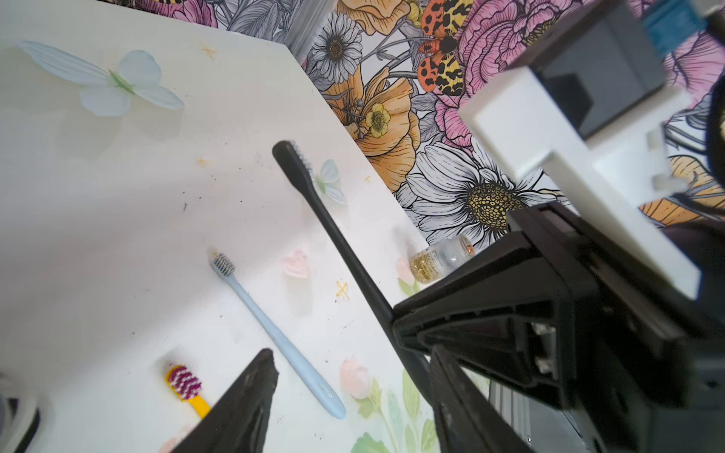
How far should I advance the hand so its fingertips are level with the grey toothbrush at pixel x=222, y=266? A rough figure will do.
About 0.13 metres

Relative to the TCP, is the grey toothbrush at pixel x=222, y=266 off to the right? Yes or no?
No

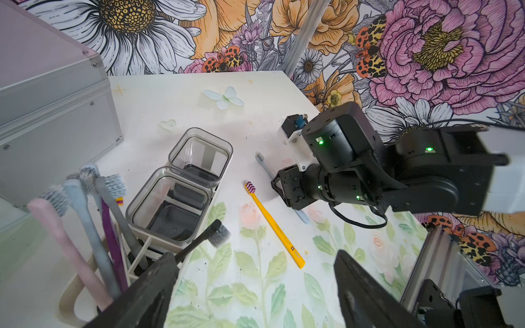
How far should I advance the hand so its fingertips are level with the yellow toothbrush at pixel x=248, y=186? A rough figure will do.
About 0.25 metres

Relative to the TCP, is the yellow toothbrush off to the right? Yes or no?
No

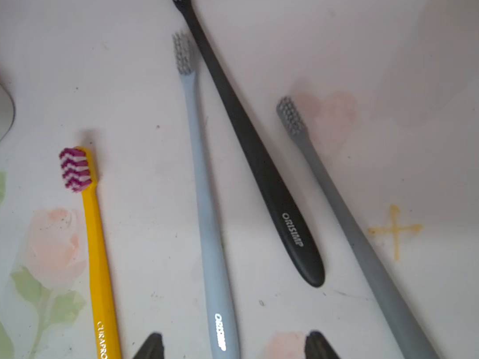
How far should I advance the hand so its fingertips are level with the grey toothbrush at pixel x=216, y=280? A rough figure will do.
About 0.06 metres

Relative to the TCP, is the grey toothbrush at pixel x=216, y=280 off to the right? Yes or no?
No

